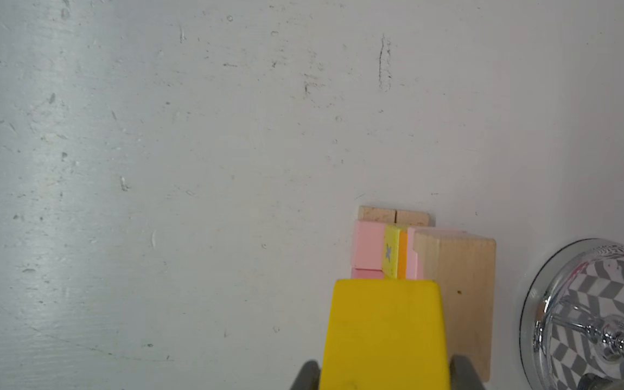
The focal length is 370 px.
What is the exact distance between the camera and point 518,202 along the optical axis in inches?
11.04

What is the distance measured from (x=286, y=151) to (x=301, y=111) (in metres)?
0.030

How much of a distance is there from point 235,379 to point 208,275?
0.225 ft

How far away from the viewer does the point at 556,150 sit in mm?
284

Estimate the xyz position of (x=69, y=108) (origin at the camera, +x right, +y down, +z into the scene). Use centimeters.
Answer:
(-14.9, -5.1, 25.8)

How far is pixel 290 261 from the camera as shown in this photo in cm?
26.7

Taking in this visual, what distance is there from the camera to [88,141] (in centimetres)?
25.8

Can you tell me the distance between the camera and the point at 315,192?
10.57 inches

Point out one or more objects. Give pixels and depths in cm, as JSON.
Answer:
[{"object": "chrome stand", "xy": [596, 286], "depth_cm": 26.6}]

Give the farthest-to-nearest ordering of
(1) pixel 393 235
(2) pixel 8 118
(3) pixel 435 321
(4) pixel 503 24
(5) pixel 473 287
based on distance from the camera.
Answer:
1. (4) pixel 503 24
2. (2) pixel 8 118
3. (1) pixel 393 235
4. (5) pixel 473 287
5. (3) pixel 435 321

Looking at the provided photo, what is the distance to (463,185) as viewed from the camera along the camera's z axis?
0.277 meters

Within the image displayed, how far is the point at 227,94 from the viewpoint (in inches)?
10.41

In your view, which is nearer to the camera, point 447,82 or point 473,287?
point 473,287

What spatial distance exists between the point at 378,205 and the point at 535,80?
17.4cm

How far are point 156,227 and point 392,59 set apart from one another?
203 mm

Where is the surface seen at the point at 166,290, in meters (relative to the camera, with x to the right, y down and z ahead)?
(-0.092, 0.059, 0.261)

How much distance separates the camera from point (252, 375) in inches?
10.41

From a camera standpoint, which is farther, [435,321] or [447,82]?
[447,82]
